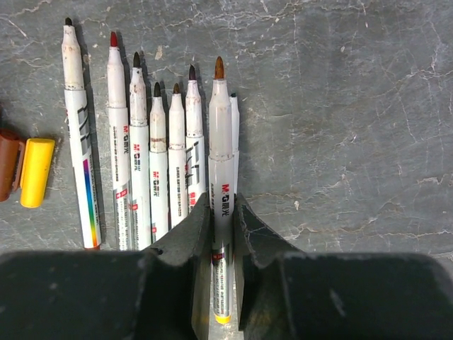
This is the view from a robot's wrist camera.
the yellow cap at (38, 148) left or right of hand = left
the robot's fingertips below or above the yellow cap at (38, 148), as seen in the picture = below
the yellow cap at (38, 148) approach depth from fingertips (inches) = 0.7
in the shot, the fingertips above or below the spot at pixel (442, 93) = below
